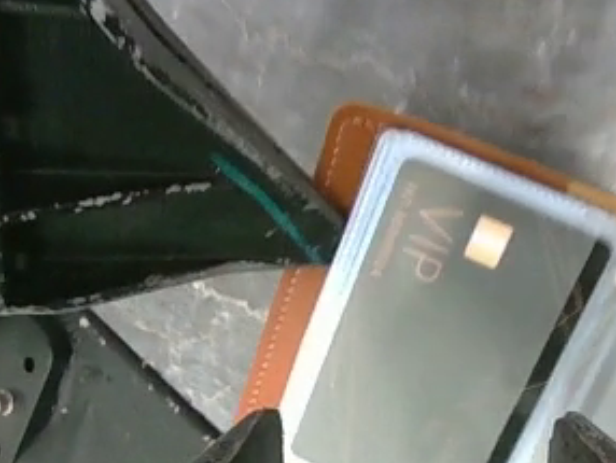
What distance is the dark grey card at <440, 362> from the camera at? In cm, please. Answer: That's 20.2 cm.
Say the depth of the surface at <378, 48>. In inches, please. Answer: Roughly 9.9 in.
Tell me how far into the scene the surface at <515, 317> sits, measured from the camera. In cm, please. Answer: 19.4 cm.
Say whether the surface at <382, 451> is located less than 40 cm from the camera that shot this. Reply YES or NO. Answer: YES.
